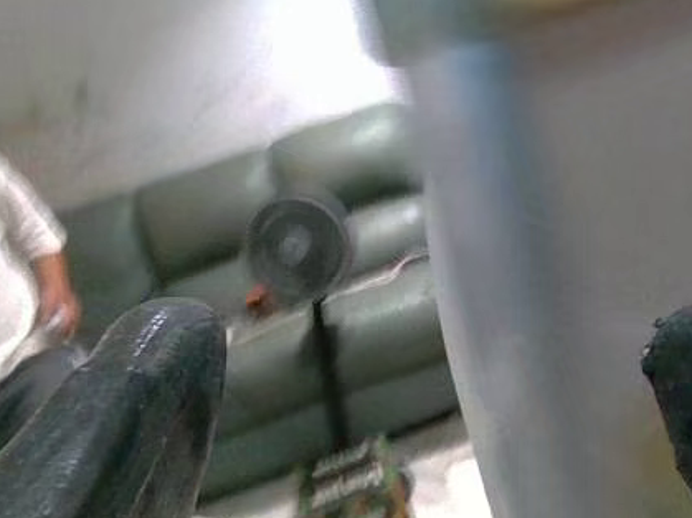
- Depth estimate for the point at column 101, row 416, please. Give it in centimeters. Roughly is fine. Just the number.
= 7
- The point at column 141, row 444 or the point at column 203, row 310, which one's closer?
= point at column 141, row 444
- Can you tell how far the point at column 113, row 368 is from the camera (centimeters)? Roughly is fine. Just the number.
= 8
